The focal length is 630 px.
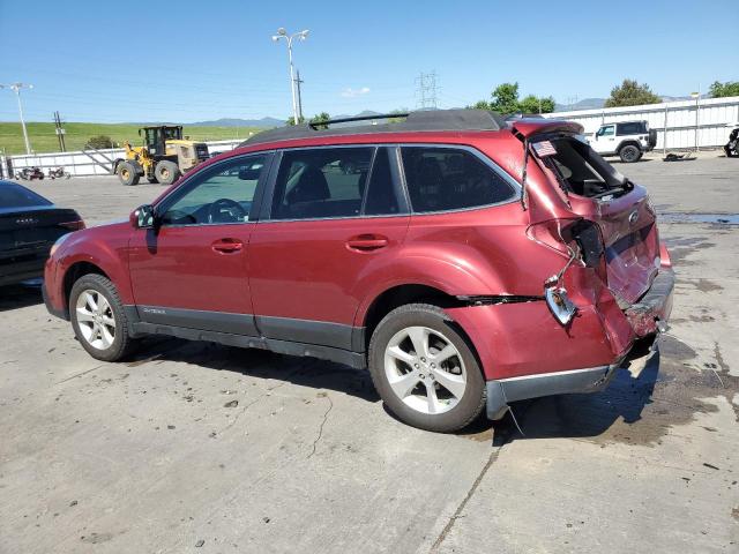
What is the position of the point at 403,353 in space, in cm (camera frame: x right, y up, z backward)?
(20, -46, -374)

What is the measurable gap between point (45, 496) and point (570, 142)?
12.2 feet

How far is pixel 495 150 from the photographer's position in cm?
345

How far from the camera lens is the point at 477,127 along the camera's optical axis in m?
3.63

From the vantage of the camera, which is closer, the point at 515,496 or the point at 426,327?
the point at 515,496

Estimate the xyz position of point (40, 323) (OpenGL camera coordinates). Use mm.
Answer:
(-3655, -520, -6961)

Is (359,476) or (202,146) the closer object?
(359,476)

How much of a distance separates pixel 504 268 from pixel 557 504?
1.18 metres

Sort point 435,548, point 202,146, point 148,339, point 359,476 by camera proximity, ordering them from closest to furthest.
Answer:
1. point 435,548
2. point 359,476
3. point 148,339
4. point 202,146

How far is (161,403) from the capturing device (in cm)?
445

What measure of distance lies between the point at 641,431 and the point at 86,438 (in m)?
3.38

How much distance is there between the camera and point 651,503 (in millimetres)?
2906

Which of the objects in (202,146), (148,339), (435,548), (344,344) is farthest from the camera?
(202,146)

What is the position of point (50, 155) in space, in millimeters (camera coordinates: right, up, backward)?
(-26616, 10156, -52156)

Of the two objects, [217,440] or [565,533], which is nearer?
[565,533]

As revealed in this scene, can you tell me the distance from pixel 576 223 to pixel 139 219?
11.0 feet

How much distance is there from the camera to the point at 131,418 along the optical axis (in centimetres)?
420

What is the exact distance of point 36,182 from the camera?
144ft

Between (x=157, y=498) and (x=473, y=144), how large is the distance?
2538mm

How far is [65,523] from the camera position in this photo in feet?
9.96

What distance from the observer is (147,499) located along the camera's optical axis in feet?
10.5

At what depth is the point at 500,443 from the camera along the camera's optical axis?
3.59 meters

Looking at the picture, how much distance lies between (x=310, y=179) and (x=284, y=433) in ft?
5.44
